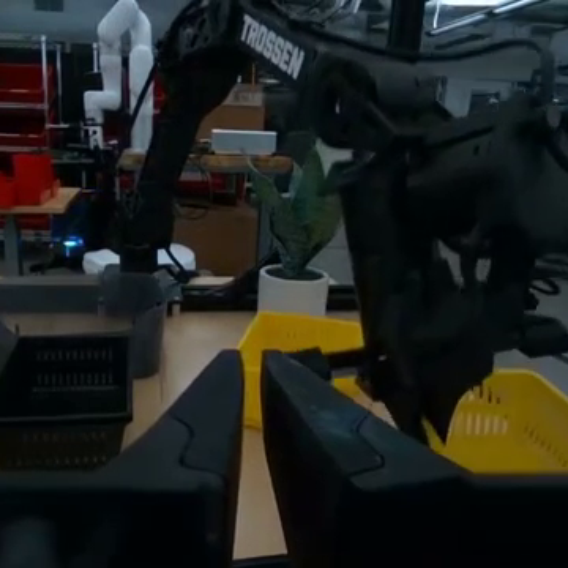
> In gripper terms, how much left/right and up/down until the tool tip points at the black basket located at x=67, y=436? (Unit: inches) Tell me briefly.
Translate 4.7 in left and 6.9 in down.
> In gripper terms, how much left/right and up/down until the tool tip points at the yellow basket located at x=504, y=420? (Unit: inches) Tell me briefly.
Translate 9.3 in right and 7.8 in down.
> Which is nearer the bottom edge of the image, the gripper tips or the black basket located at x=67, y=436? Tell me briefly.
The black basket located at x=67, y=436 is nearer the bottom of the image than the gripper tips.
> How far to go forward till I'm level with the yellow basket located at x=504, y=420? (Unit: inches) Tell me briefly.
About 10.7 in, forward only.
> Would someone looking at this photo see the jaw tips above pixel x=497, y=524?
Yes.
